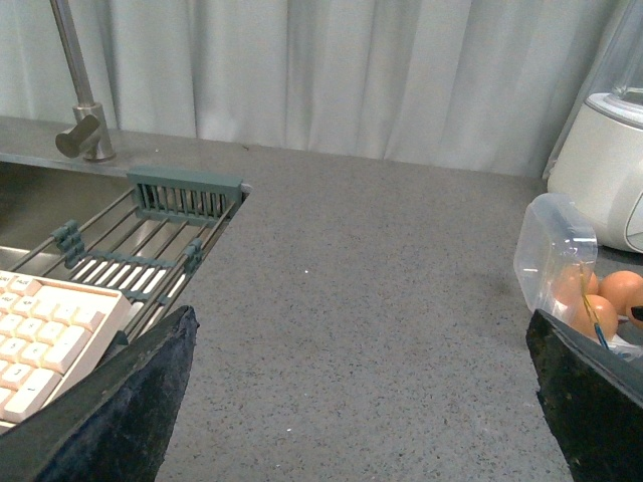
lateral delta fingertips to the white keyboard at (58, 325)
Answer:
left by 0.218 meters
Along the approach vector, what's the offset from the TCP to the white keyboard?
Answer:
0.163 meters
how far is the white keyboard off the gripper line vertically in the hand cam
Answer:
down by 0.145 meters
